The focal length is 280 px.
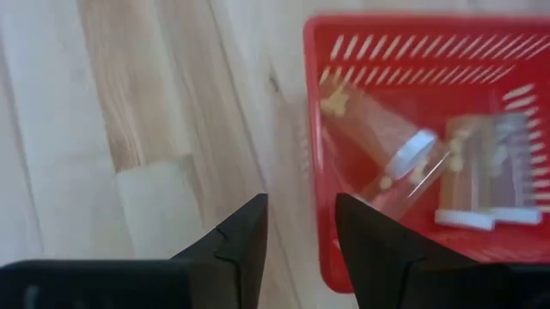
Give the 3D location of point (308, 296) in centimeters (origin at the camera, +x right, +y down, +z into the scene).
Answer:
(1.9, 8.4, 16.7)

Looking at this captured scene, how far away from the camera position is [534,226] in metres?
0.159

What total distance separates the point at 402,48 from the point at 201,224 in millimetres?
148

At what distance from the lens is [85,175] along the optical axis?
0.540ft

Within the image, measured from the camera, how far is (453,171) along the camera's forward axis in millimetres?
171

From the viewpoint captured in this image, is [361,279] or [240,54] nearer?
[361,279]

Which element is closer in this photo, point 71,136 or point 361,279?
point 361,279

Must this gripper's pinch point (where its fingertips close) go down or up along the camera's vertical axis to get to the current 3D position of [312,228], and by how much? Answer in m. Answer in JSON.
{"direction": "down", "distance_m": 0.026}

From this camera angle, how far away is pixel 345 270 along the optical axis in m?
0.115

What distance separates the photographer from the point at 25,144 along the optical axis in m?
0.159

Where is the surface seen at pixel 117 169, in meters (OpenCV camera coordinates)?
(-0.095, 0.008, 0.167)

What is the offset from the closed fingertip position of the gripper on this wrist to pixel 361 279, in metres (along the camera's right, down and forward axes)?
(0.015, 0.018, -0.027)

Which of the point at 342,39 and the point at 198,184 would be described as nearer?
the point at 342,39

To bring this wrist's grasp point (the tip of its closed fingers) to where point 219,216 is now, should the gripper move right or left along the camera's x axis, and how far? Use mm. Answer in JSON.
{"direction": "left", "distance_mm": 45}

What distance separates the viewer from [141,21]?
6.94 inches

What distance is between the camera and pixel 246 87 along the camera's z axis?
0.596 feet

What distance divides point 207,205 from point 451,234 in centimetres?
14.9

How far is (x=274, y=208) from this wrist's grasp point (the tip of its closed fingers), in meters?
0.066

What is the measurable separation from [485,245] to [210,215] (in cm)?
15.8

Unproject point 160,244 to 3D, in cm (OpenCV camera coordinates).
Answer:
(-6.8, 5.2, 16.4)

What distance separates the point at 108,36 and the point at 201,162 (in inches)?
3.86

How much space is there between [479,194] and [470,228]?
0.070 feet

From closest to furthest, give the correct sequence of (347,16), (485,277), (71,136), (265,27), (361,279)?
(485,277) < (361,279) < (347,16) < (71,136) < (265,27)

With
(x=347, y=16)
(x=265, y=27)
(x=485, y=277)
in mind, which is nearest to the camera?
(x=485, y=277)

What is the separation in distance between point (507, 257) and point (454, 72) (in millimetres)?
106

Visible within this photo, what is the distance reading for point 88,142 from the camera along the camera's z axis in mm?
163

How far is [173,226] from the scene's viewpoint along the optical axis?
16.6 cm
